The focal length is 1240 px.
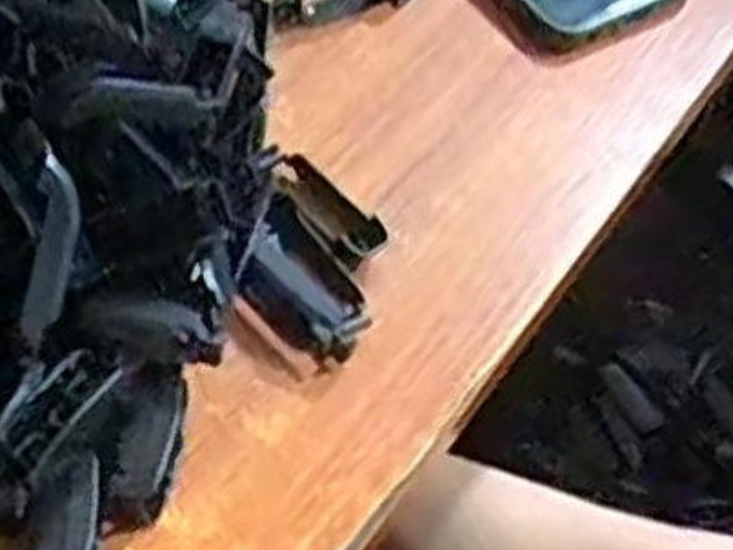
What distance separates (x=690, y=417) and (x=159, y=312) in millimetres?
554

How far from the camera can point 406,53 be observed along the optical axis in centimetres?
47.0

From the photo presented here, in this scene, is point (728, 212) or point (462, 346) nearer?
point (462, 346)

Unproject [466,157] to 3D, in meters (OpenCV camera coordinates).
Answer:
(0.035, -0.041, 0.443)

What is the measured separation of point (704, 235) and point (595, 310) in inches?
3.56

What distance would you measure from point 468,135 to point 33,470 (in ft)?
0.672

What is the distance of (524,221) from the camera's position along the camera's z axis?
0.430m

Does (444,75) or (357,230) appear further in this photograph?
(444,75)

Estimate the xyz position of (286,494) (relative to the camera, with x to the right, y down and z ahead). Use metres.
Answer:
(-0.023, 0.063, 0.352)

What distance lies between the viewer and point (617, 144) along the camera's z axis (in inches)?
18.16

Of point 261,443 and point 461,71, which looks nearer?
point 261,443

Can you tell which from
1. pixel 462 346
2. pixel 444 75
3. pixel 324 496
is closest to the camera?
pixel 324 496

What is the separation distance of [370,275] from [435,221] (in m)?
0.035

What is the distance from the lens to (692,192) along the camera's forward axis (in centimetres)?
85.0

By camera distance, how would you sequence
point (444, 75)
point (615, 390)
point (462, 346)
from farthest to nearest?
point (615, 390) > point (444, 75) > point (462, 346)

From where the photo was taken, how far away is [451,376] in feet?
1.267

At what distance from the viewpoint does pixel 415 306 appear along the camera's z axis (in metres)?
0.400

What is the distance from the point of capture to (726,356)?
833mm

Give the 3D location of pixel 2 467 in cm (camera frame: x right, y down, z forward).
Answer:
(-9.6, 5.1, 32.0)

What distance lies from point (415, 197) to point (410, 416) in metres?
0.086

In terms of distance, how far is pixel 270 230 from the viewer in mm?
392

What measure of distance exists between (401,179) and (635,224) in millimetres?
446

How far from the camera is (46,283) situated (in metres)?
0.332
